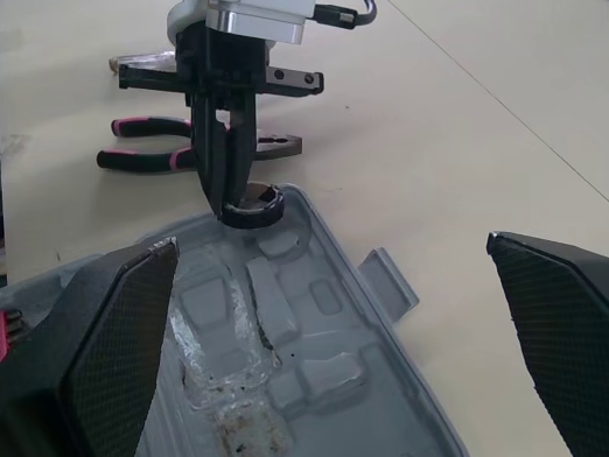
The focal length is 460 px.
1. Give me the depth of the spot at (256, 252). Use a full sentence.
The range from the camera to the spot at (256, 252) is 0.295 m.
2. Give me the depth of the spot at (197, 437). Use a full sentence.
The range from the camera to the spot at (197, 437) is 0.230 m.
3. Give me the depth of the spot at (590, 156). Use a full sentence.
The range from the camera to the spot at (590, 156) is 0.360 m.
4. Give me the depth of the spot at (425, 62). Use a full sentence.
The range from the camera to the spot at (425, 62) is 0.437 m.
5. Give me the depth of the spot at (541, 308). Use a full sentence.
The range from the camera to the spot at (541, 308) is 0.083 m.
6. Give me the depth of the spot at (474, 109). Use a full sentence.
The range from the camera to the spot at (474, 109) is 0.396 m.
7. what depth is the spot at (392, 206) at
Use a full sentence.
The camera sees the spot at (392, 206) at a depth of 0.332 m.
